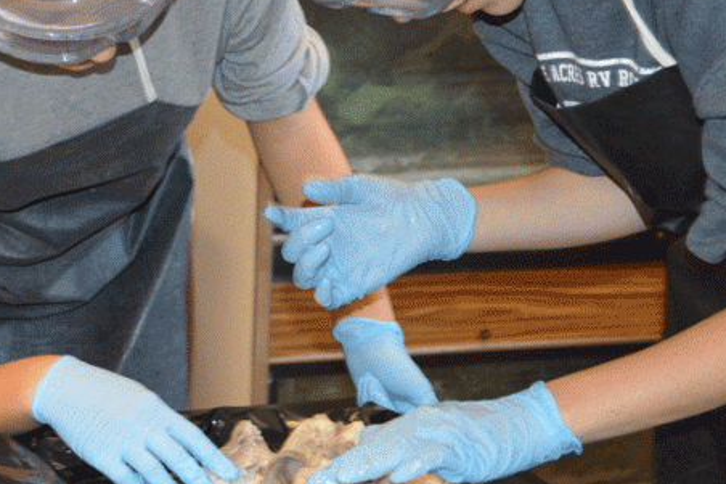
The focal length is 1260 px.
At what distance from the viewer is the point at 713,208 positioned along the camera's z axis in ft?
4.59

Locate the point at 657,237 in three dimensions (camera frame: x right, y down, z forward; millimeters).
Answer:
(657, -11, 2888)

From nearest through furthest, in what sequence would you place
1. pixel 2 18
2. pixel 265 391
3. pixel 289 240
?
pixel 2 18 < pixel 289 240 < pixel 265 391

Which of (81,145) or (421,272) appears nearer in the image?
(81,145)

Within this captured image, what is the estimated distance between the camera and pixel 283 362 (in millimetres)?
2617

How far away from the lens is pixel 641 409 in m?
1.40

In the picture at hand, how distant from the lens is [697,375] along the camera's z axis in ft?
4.58

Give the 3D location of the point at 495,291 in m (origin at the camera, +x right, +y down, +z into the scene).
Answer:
(0.29, 0.11, 2.79)

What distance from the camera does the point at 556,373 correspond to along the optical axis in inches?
116

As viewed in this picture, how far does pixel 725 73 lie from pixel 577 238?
1.70 feet

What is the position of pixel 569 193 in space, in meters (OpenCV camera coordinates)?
(0.28, -0.07, 1.74)

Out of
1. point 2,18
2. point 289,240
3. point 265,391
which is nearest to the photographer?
point 2,18

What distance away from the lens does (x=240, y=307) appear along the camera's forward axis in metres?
2.62

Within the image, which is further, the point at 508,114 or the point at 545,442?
the point at 508,114

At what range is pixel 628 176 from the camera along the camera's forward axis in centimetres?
160

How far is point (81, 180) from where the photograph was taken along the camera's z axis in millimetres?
1681

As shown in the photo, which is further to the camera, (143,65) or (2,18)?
(143,65)

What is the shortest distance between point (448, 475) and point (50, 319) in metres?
0.74

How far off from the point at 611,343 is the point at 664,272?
202 mm

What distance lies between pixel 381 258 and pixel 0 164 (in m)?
0.51

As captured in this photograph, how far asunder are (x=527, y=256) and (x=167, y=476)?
1626mm

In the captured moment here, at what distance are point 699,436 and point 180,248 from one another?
81 cm

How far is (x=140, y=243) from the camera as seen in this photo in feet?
6.15
